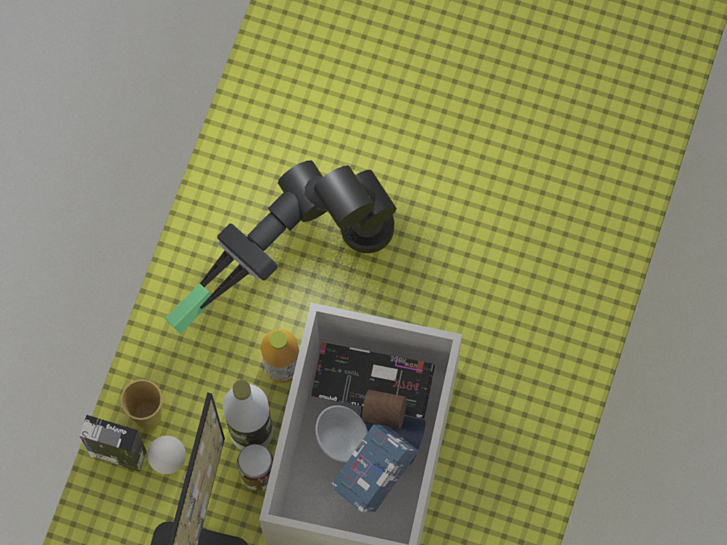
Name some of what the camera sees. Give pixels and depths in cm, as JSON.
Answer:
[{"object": "bottle", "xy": [248, 415], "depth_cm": 388.2}, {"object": "block", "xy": [188, 309], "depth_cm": 399.9}]

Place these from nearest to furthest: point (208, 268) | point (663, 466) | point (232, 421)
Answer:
point (232, 421) < point (208, 268) < point (663, 466)

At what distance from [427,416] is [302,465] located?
23.5 cm

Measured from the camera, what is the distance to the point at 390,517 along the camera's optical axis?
4045mm

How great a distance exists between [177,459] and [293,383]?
27.9 centimetres

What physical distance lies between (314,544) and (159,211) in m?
1.280

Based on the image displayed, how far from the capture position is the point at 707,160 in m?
5.037

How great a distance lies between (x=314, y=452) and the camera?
408.1cm

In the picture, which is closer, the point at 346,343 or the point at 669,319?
the point at 346,343

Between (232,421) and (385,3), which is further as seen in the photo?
(385,3)

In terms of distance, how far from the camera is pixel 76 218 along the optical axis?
5.010m

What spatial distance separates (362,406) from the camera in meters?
3.996

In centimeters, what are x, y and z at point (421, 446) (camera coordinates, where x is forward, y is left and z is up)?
(408.2, -10.1, -30.5)

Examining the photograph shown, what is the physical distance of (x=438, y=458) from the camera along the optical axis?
13.361 ft

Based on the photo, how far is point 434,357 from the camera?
13.278 ft

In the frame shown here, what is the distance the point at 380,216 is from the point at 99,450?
2.062 feet

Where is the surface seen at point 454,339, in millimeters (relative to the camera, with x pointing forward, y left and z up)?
(3914, -153, -112)

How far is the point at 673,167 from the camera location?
423.4 centimetres
